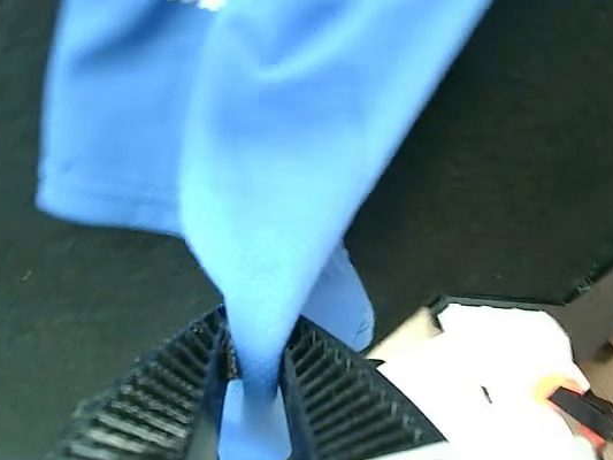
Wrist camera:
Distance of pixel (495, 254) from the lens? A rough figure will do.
Around 26 centimeters.
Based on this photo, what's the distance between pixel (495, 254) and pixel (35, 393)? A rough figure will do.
Roughly 24 centimeters in a straight line.
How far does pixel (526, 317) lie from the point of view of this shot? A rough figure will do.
Pixel (526, 317) sits about 28 centimeters away.
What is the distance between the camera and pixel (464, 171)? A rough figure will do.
About 23 centimeters from the camera.
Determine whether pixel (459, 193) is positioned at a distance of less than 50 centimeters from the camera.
yes
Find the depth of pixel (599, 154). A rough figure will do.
The depth is 23 centimeters.
